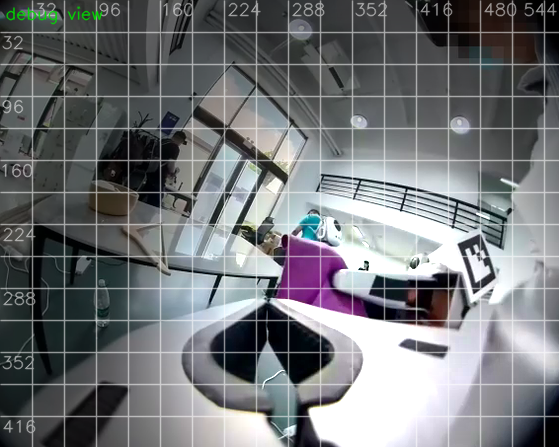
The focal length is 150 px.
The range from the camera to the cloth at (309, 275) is 0.15m.
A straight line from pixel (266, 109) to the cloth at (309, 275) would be 5.12m long.
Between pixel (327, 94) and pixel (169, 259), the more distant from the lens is pixel (327, 94).
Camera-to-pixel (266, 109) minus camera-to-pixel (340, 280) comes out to 3.71m.
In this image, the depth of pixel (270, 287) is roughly 0.85m.
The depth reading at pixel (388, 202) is 4.04m.
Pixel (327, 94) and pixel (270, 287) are 5.39m apart.
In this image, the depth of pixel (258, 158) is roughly 4.18m.
